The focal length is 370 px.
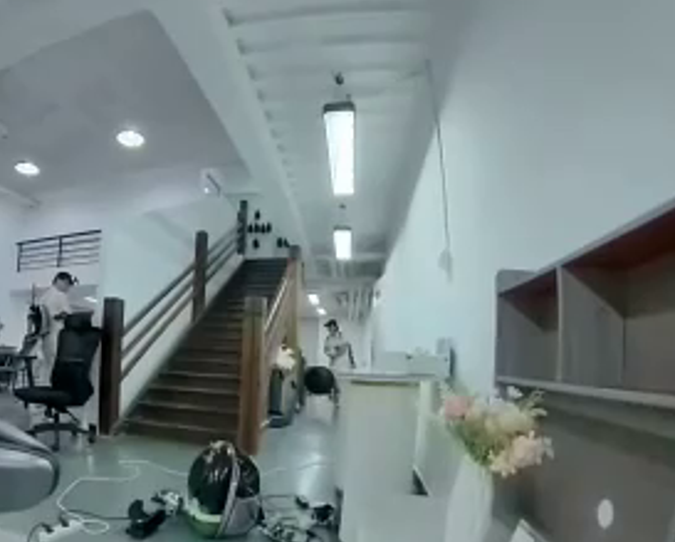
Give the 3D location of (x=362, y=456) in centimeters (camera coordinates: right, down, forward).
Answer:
(12.4, 72.6, 139.8)

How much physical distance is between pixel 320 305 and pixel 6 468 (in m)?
4.749

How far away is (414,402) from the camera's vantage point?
4.751 ft

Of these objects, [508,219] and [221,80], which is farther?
[221,80]

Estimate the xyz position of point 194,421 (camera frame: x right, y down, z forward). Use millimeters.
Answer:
(-1255, 1330, 2985)

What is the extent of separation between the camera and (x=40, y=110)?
300.9 cm

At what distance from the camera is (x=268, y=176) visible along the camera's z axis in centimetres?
341.6

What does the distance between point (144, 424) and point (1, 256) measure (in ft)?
12.493

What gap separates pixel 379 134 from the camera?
3.168 meters

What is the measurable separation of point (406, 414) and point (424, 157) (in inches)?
74.42

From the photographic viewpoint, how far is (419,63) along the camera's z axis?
239.1cm

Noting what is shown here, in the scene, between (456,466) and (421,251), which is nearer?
(456,466)

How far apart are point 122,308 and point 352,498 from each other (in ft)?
8.967

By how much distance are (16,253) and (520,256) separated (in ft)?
19.450

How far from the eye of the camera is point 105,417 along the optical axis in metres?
2.716

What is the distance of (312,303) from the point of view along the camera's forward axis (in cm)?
481.9

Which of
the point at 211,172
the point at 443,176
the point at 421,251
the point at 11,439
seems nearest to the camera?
the point at 11,439

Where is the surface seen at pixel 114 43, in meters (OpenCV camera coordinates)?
(-1.591, -1.883, 2.504)

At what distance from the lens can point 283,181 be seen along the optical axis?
3.567 metres

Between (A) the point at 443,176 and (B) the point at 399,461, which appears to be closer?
(B) the point at 399,461

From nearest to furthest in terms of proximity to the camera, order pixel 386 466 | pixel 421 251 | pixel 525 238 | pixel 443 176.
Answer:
1. pixel 525 238
2. pixel 386 466
3. pixel 443 176
4. pixel 421 251

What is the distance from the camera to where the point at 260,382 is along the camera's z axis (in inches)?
118.12

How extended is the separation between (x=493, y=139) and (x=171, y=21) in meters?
1.565
